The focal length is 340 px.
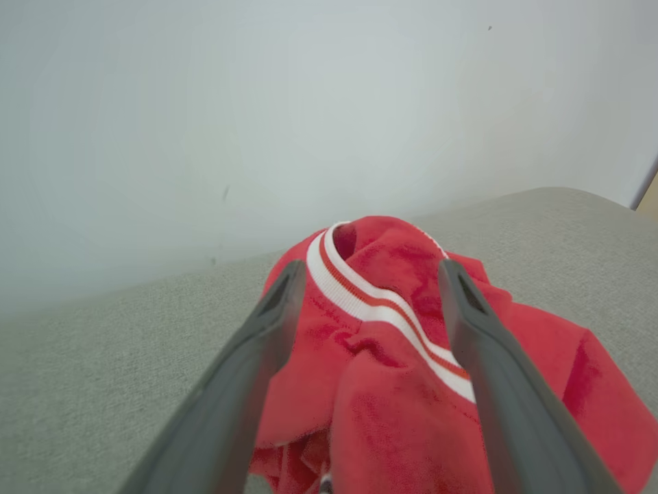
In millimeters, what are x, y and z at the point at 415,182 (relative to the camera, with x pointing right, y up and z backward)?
(137, 102, -523)

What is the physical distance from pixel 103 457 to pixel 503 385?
173 millimetres

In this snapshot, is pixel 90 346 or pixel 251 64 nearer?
pixel 90 346

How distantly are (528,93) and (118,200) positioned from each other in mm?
612

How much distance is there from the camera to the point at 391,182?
19.77 inches

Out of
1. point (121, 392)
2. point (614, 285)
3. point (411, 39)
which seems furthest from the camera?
point (411, 39)

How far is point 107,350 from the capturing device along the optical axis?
0.208 meters

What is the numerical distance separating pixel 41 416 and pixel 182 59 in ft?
0.976

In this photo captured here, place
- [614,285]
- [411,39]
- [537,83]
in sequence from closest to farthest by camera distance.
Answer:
[614,285]
[411,39]
[537,83]

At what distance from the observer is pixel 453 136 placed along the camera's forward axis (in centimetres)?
50.6

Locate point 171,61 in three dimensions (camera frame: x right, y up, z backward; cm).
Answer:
(-14.5, 17.2, -32.0)

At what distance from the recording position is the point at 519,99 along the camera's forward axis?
52.6 centimetres

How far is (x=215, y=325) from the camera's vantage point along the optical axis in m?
0.230

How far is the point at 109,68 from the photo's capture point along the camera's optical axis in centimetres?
30.4

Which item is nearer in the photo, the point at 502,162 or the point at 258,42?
the point at 258,42

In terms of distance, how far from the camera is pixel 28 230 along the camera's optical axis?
0.343 metres

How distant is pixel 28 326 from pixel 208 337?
115 mm

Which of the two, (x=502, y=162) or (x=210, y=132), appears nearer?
(x=210, y=132)

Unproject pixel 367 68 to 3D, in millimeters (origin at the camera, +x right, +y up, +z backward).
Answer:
(45, 216, -397)

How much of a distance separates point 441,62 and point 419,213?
0.230 meters

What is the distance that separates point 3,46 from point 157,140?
0.417ft

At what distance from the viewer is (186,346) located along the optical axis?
0.697 feet

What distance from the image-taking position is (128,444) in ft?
0.524
